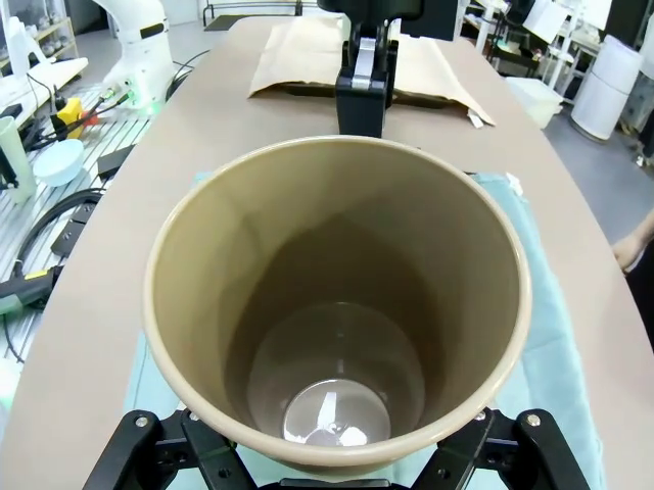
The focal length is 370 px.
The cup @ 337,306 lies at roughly 16.3 cm from the camera.
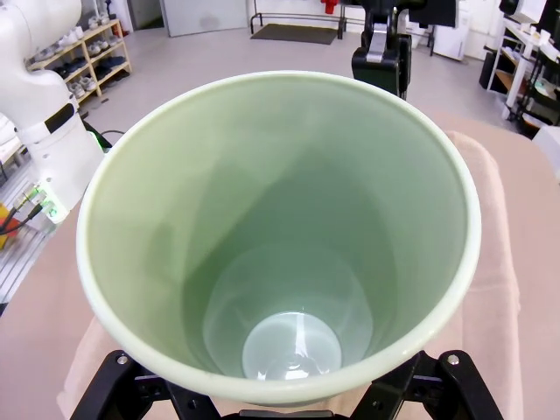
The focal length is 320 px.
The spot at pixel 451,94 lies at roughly 222.9 cm from the camera.
